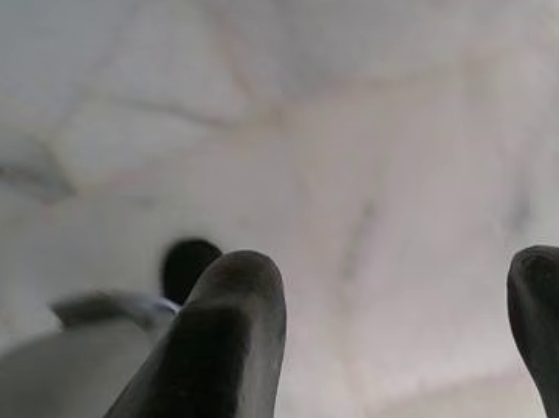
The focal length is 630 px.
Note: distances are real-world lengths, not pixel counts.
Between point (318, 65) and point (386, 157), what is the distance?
0.12m

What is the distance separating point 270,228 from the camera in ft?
2.13

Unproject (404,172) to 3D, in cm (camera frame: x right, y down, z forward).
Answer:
(13.1, -3.8, 64.7)

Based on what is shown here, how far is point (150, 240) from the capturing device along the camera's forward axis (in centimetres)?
65.3

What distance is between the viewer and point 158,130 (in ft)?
2.14

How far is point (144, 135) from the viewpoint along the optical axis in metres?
0.65

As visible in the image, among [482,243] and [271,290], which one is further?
[482,243]

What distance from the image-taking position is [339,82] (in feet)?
2.12

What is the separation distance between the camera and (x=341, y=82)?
0.65 meters

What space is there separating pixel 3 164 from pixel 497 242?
51.4 cm

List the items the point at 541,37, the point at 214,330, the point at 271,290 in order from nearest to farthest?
the point at 214,330, the point at 271,290, the point at 541,37

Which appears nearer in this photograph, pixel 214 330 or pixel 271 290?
pixel 214 330

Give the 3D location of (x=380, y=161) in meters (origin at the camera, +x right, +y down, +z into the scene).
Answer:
(0.105, -0.049, 0.647)

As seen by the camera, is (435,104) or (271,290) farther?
(435,104)

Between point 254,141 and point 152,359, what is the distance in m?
0.58

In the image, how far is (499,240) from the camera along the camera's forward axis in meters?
0.64

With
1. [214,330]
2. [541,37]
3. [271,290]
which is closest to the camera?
[214,330]

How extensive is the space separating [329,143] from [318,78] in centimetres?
6.8

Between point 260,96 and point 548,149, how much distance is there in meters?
0.31

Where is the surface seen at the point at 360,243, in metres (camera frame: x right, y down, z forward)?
(0.085, 0.037, 0.649)

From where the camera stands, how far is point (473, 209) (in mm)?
644

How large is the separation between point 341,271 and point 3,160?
1.184ft

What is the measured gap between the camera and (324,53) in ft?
2.13
